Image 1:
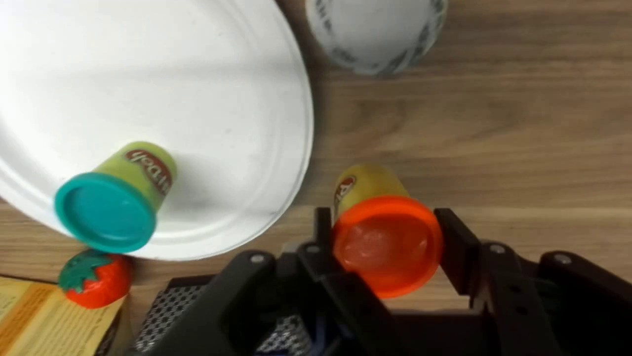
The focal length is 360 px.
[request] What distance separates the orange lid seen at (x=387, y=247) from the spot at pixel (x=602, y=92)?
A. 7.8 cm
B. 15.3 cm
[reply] B
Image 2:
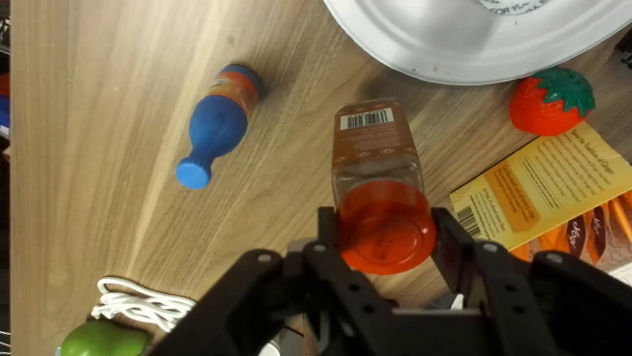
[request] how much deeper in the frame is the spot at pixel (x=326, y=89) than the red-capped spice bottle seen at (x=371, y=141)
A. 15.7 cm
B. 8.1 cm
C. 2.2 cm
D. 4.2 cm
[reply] B
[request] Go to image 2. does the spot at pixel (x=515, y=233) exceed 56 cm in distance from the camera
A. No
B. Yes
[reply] A
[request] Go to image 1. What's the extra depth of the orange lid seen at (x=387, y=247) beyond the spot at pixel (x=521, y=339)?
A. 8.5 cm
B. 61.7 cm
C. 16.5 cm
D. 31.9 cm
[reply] A
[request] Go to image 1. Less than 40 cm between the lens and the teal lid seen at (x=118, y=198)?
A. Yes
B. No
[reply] A
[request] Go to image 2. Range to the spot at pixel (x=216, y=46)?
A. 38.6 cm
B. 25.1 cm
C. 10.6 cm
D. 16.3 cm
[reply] B
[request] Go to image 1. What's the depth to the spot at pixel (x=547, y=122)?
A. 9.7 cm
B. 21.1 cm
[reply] B
